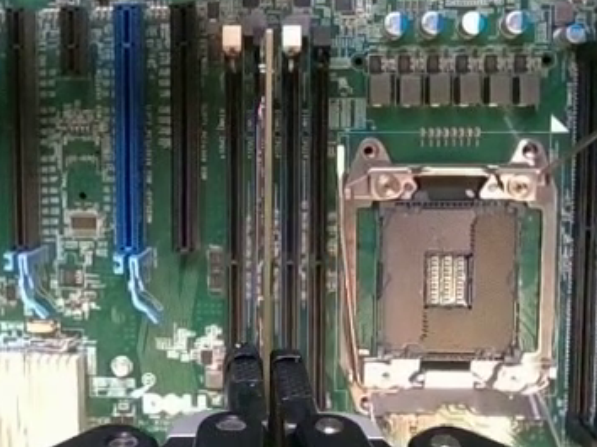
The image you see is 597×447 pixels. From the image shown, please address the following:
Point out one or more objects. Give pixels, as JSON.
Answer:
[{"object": "ram", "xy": [268, 184]}]

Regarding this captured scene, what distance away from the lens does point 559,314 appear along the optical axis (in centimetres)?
25.8

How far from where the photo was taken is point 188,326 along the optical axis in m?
0.25

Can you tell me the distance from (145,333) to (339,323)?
2.87 inches

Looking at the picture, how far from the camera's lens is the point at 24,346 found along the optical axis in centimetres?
24.9

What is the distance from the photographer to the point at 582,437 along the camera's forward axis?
0.831 feet

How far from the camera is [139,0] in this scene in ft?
0.77

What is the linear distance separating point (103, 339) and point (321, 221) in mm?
94

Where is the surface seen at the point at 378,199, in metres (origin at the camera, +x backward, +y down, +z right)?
(-0.244, -0.009, 0.028)

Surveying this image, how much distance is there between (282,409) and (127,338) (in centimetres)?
14.0

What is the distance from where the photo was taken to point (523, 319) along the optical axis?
25.7 centimetres

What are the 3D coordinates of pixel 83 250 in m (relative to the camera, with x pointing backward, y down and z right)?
(-0.246, 0.010, -0.082)

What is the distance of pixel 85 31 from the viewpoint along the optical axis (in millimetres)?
230

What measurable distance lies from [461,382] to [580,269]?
0.191 ft

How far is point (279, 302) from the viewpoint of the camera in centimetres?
25.0
